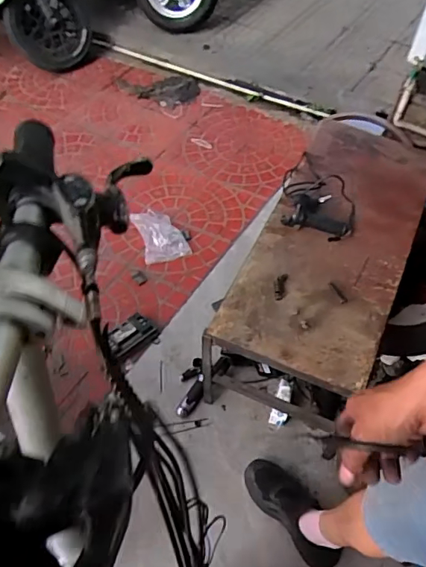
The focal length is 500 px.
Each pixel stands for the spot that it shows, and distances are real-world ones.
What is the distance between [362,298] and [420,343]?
1.022 feet

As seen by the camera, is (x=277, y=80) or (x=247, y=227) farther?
(x=277, y=80)

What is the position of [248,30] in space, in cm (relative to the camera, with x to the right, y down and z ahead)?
(17.7, -122.0, 246.5)

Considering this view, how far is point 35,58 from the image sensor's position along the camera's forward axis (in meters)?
2.419

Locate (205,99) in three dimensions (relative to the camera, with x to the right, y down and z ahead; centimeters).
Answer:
(-2.9, -78.7, 218.5)

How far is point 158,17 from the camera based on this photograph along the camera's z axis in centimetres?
244.9

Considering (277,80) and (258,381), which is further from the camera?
(277,80)

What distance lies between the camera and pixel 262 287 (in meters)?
1.113

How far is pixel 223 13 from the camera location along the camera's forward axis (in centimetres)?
255.4

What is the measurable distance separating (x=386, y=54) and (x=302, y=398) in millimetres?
1790

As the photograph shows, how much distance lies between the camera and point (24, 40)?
7.808 ft

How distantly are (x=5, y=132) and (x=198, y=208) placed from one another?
99.6cm

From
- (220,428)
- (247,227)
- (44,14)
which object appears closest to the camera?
(220,428)

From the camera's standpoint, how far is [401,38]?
2361 mm

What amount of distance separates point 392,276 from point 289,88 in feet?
4.637

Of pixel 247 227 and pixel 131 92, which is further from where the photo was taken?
pixel 131 92

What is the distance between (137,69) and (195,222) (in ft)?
3.412

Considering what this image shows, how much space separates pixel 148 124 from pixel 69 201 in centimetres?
189.4

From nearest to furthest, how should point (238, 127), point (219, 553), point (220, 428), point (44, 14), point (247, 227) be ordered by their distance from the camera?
point (219, 553), point (220, 428), point (247, 227), point (238, 127), point (44, 14)

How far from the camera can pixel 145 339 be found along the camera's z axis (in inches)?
55.50

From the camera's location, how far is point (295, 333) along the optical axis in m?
1.033

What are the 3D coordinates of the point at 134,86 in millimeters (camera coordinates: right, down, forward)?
(-346, -874, 2289)

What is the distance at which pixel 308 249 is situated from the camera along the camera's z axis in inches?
46.18
